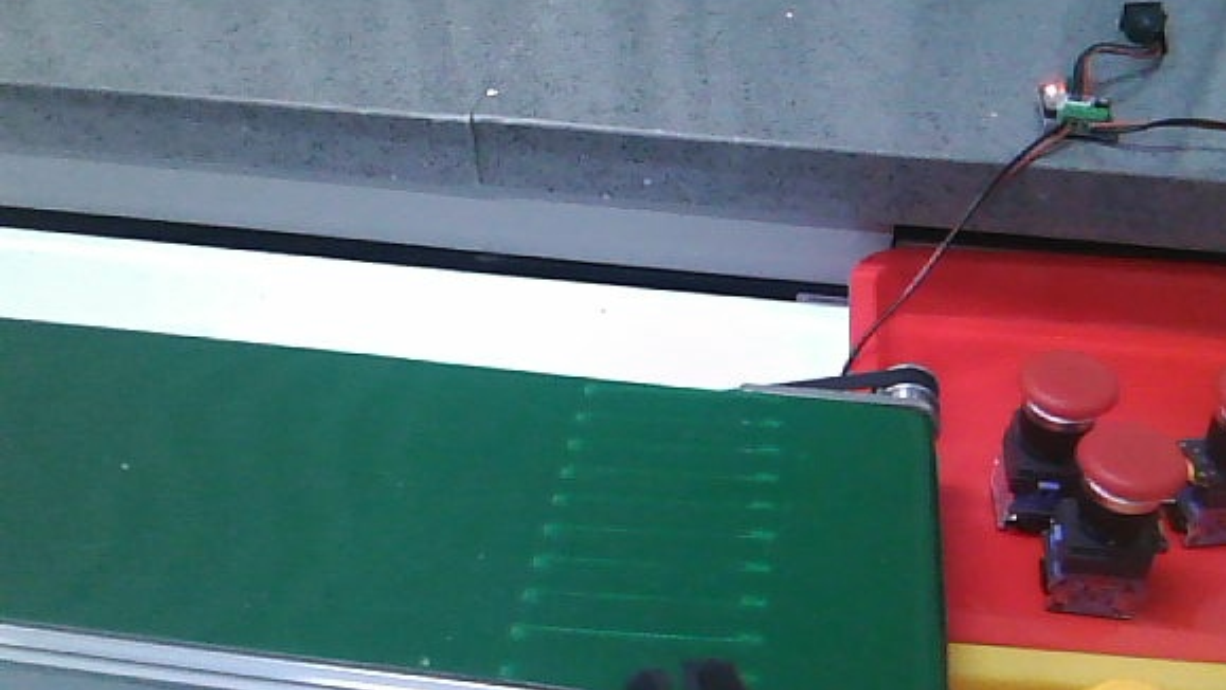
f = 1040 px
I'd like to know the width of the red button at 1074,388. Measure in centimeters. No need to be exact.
4 centimeters
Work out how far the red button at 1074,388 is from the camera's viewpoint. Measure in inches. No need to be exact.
16 inches
